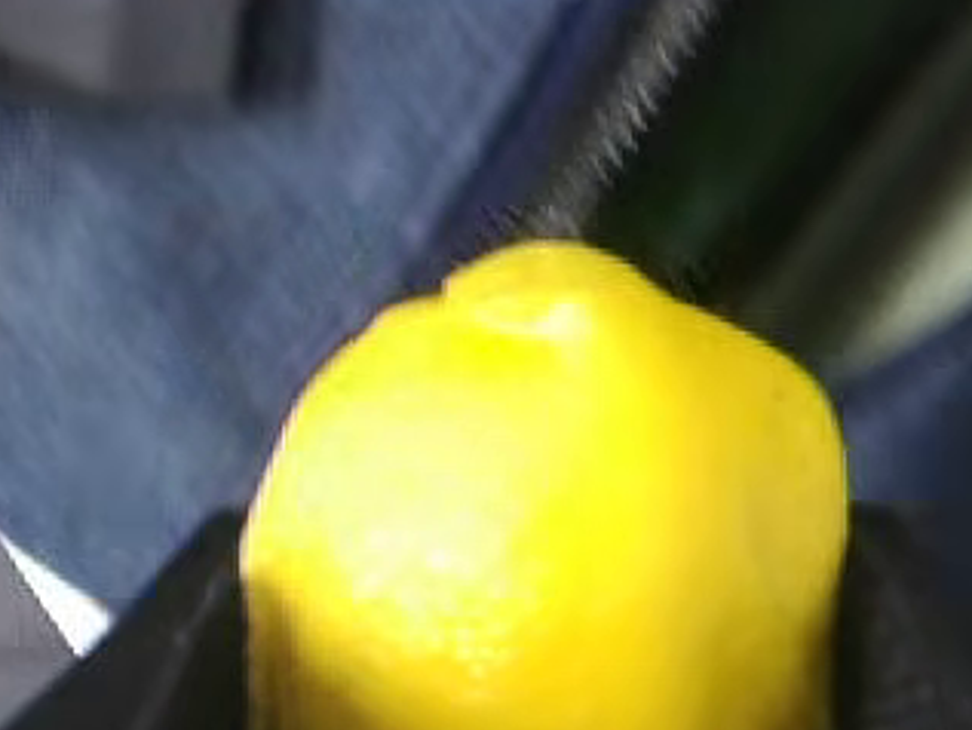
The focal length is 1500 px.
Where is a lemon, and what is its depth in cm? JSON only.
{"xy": [544, 538], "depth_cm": 9.7}
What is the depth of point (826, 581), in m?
0.110
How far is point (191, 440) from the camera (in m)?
0.182
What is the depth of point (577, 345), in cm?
10.4
